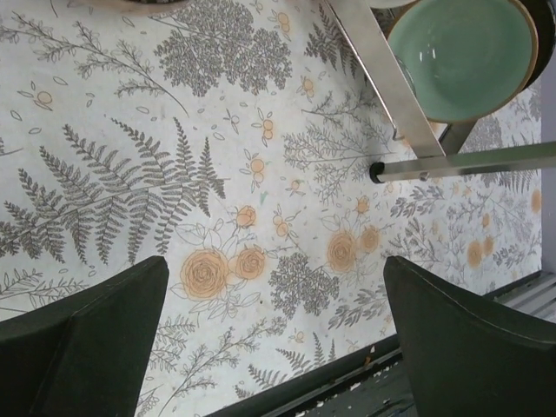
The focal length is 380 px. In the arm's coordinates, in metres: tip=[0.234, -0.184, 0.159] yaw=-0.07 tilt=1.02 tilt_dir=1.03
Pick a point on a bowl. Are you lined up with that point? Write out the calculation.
Bowl: at (461, 43)
Spot straight below the gripper: (158, 236)
Gap right in the picture ~ 0.235 m
Gap up in the picture ~ 0.165 m
Picture right, in the arm's axes = (cos(yaw), sin(yaw)) = (cos(-0.07), sin(-0.07)) = (0.998, -0.070)
Picture up, in the arm's axes = (-sin(yaw), cos(yaw)) = (0.070, 0.998)
Move = gap right * picture right + gap up * picture up = 0.235 * (0.998, -0.070) + 0.165 * (0.070, 0.998) = (0.246, 0.148) m
Goal = tip + move = (0.234, -0.184) + (0.246, 0.148) = (0.480, -0.036) m
Distance to move = sqrt(0.246**2 + 0.148**2) = 0.287 m
Lined up (within 0.02 m)? 0.287 >= 0.02, so no
